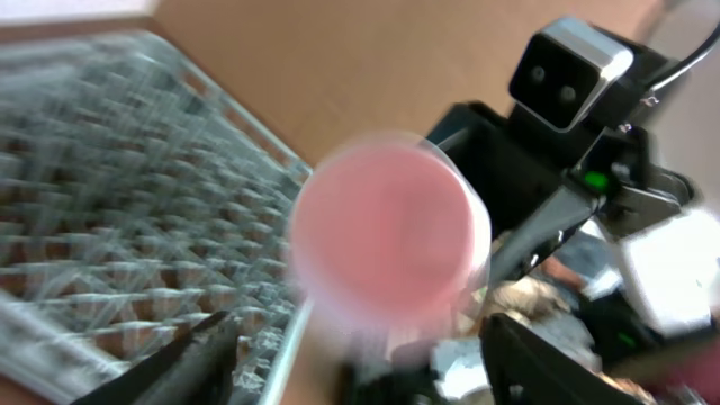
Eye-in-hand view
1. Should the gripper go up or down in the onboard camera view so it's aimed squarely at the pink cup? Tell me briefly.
Up, in its own frame.
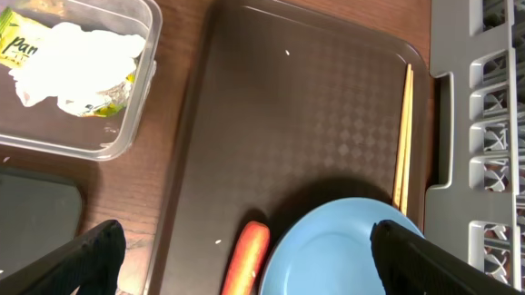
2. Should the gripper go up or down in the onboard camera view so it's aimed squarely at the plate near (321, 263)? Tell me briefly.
Down, in its own frame.
